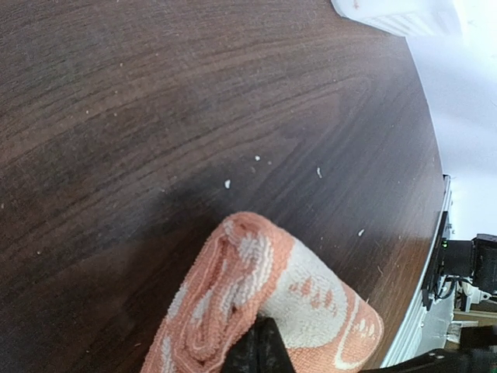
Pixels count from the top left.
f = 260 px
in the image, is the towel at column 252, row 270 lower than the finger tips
no

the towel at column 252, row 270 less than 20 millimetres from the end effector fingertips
no

